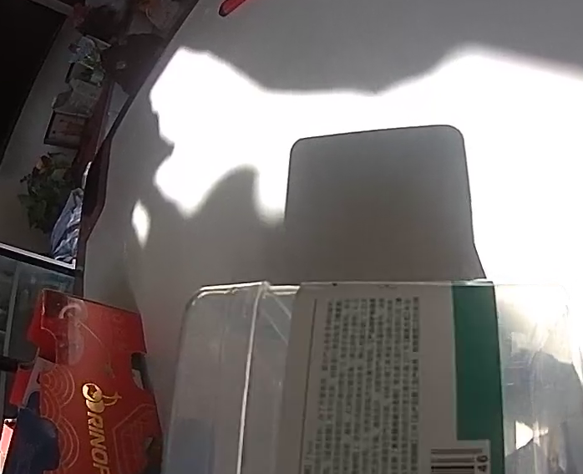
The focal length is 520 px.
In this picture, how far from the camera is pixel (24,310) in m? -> 1.70 metres
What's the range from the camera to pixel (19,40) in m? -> 2.84 metres
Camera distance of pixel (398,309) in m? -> 0.09 metres
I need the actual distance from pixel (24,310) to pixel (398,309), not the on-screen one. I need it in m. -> 1.92 metres
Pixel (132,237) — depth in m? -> 0.52 metres
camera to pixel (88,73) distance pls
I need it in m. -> 2.96 metres
